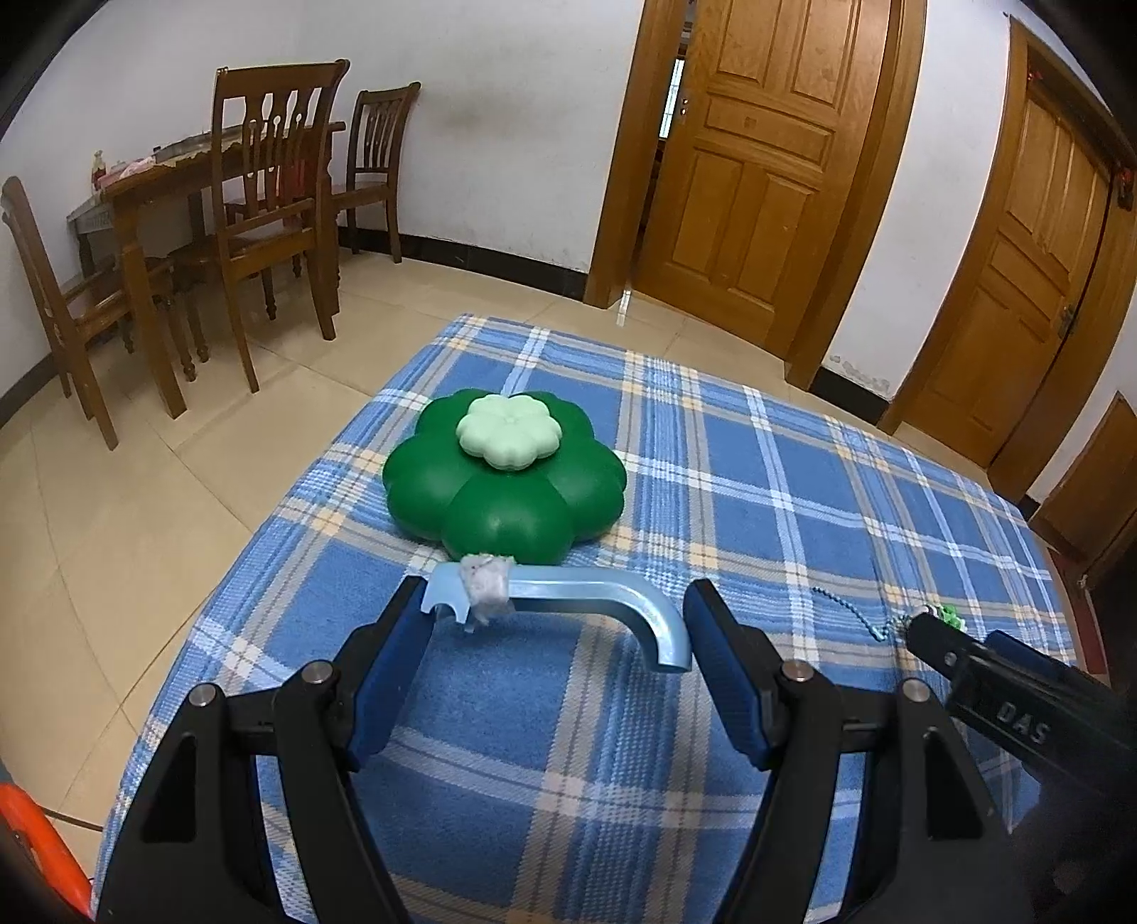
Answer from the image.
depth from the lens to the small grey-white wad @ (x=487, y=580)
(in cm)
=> 10.7 cm
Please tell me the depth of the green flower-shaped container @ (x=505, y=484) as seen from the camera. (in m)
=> 0.151 m
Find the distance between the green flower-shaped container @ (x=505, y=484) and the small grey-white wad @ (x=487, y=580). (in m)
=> 0.050 m
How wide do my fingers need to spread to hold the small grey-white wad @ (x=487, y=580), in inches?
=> 0.4 in
